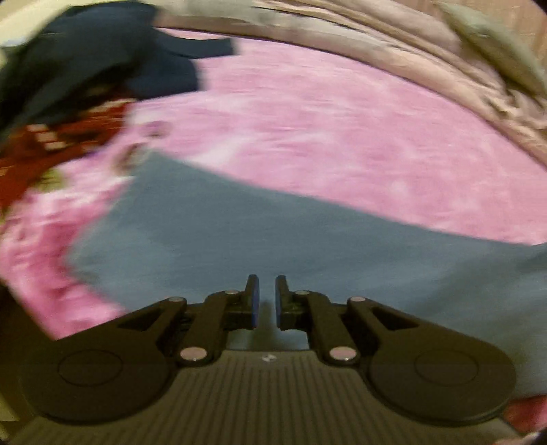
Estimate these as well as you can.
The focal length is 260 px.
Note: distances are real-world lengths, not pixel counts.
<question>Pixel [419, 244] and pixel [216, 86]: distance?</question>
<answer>Roughly 38.8 centimeters</answer>
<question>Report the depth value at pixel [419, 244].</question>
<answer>Roughly 24.8 centimeters</answer>
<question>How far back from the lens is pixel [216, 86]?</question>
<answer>Roughly 38.9 centimeters</answer>
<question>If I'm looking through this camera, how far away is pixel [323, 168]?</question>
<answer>Roughly 29.8 centimeters</answer>
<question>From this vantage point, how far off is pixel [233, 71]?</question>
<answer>Roughly 42.6 centimeters</answer>
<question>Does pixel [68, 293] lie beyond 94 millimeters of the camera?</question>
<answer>Yes</answer>
